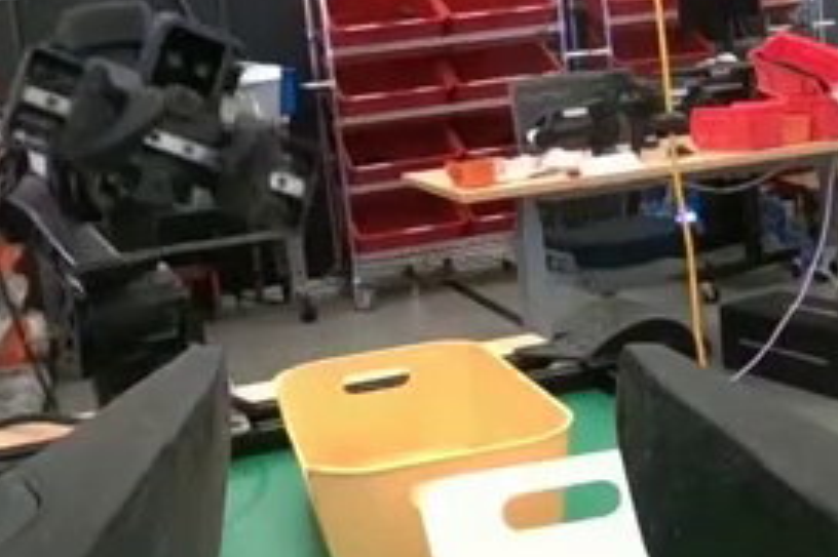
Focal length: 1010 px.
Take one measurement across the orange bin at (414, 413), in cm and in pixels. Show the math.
Actual size ≈ 14.1 cm
Opposite edges: (310, 498), (567, 412)
Apparent size = √((567 − 310)² + (498 − 412)²) = 271 px
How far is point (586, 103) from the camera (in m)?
2.800
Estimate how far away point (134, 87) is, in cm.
55.8
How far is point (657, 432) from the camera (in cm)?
9.4
